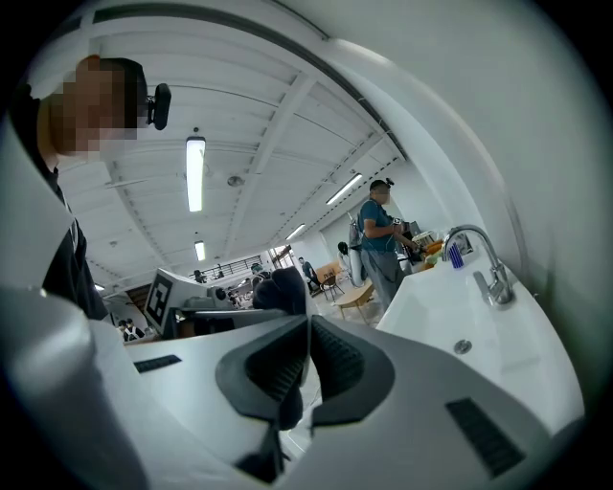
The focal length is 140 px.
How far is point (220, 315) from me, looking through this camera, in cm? 11.6 cm
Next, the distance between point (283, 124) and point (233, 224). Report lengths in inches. 103.3 in
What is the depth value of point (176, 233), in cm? 260.9 cm
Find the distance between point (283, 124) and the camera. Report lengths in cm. 148.3 cm
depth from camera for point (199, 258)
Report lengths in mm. 3581 mm
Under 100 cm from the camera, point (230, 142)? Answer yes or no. no
